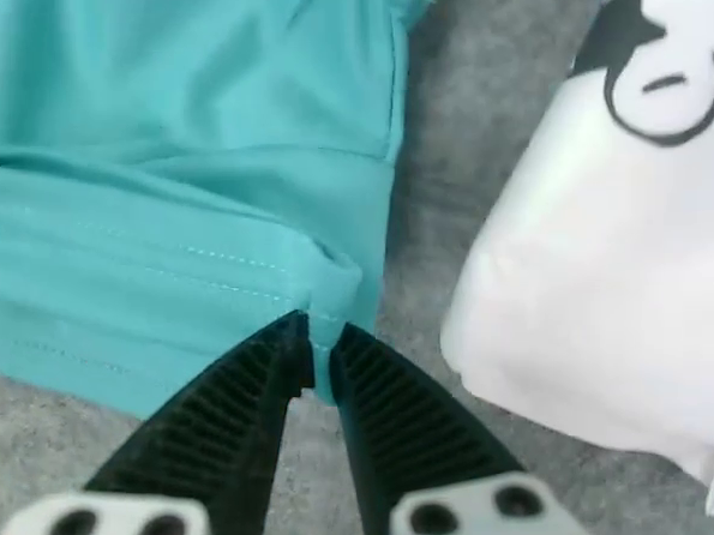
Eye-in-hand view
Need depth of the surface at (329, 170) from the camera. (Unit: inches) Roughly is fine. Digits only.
6
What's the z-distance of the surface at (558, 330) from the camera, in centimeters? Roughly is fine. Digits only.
14
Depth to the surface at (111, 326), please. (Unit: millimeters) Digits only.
171
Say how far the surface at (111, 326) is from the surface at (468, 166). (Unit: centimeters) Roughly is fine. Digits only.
12
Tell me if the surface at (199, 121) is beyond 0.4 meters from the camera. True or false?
False
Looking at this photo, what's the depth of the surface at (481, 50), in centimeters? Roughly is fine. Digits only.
16
